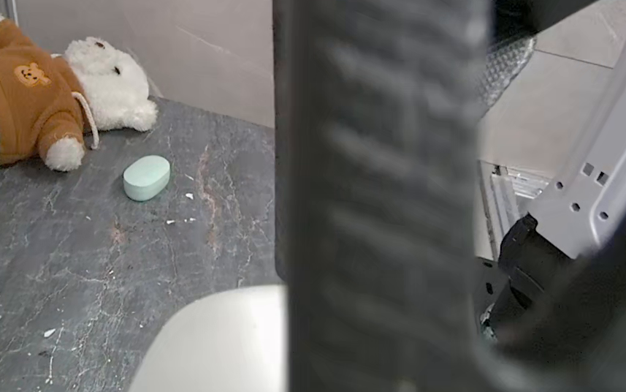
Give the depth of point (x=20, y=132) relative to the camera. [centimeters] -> Roughly 52 centimeters.
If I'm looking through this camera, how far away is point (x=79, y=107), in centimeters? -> The camera is 57 centimeters from point (x=79, y=107).
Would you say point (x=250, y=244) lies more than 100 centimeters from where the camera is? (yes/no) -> no
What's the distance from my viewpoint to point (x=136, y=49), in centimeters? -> Looks like 75 centimeters.
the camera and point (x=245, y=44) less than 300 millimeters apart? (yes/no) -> no
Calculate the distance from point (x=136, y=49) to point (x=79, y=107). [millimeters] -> 217 millimeters or so.
